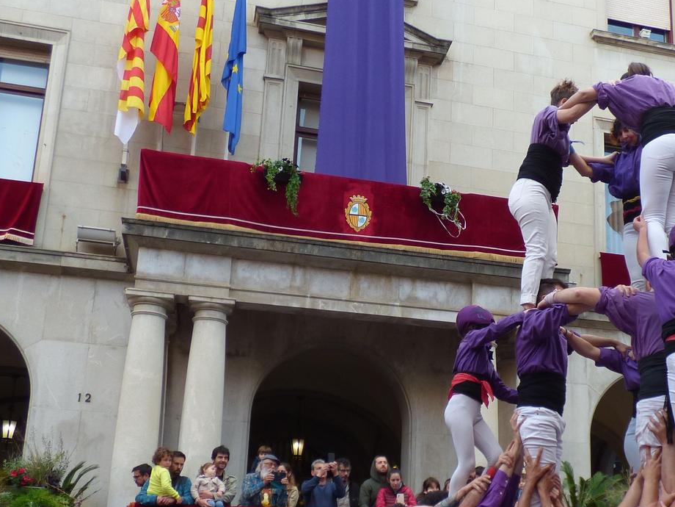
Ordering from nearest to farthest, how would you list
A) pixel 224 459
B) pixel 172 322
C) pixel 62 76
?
pixel 224 459 < pixel 172 322 < pixel 62 76

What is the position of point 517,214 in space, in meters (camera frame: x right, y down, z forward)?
(1.66, -0.36, 8.19)

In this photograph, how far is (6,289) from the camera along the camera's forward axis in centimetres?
1638

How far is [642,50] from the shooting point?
20070mm

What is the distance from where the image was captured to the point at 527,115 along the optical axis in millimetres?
19283

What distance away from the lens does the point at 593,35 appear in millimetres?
20006

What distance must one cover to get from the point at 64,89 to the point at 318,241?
634 centimetres

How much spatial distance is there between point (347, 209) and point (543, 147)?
7.29 meters

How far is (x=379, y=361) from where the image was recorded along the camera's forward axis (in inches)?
647

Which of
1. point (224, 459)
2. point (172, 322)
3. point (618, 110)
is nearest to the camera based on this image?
point (618, 110)

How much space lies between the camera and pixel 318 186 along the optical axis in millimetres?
15344

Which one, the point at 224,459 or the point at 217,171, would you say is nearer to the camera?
the point at 224,459

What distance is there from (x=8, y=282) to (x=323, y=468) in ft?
22.2

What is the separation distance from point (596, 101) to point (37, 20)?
1333 cm

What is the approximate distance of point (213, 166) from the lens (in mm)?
15032

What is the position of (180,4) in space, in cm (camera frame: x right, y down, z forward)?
(-296, -475, 1854)

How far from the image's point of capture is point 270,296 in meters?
14.6

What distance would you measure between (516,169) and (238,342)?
6892 mm

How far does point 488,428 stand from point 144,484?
6.03 metres

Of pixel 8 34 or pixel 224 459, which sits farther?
pixel 8 34

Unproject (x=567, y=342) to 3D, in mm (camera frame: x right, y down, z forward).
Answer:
(2075, 796, 7877)

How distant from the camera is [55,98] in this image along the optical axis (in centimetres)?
1780

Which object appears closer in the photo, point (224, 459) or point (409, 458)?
point (224, 459)
